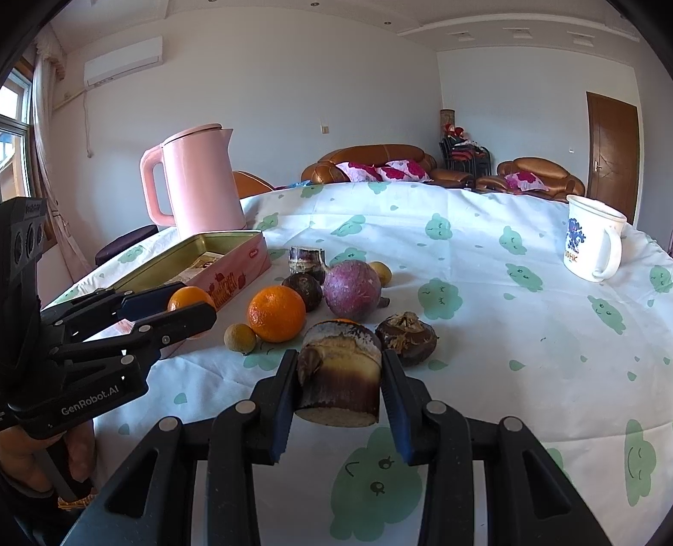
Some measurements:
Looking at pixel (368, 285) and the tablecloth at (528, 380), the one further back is pixel (368, 285).
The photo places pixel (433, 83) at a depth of 343.1 cm.
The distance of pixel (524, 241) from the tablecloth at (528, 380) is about 27.6 cm.
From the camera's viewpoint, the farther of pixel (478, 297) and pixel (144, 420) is pixel (478, 297).
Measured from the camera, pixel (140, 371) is 8.7 cm away.
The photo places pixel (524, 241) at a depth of 32.7 cm.
